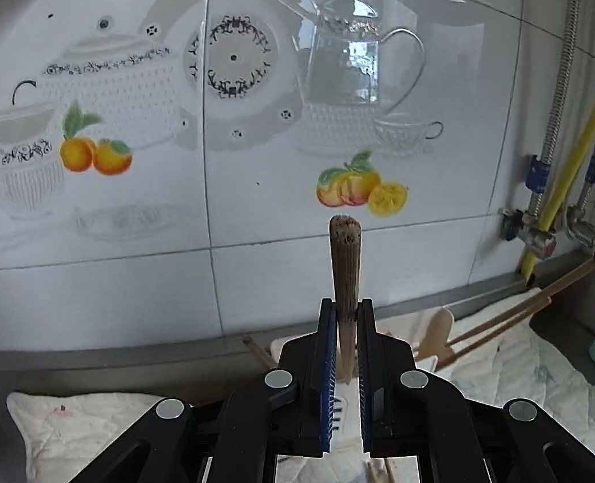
Can you measure the brown wooden stick at (344,251) to pixel (364,117)?
1: 13 in
2: 9 in
3: 6 in
2
Is the brown wooden stick at (344,251) nearer the camera than pixel (471,36), or is it the reverse?
1: pixel (471,36)
2: the brown wooden stick at (344,251)
2
I'd like to know the distance between pixel (579,190) and pixel (471,36).
1: 23 in
2: 13 in
3: 43 in
4: 7 in
2
Estimate, in the real 3D scene, the distance from pixel (246,368) to pixel (90,315).
1: 7 in
2: 14 in
3: 10 in
1
How far away from the viewer does pixel (579,190) sit?
1: 16 in
2: 140 in
3: 33 in
4: 68 in
1
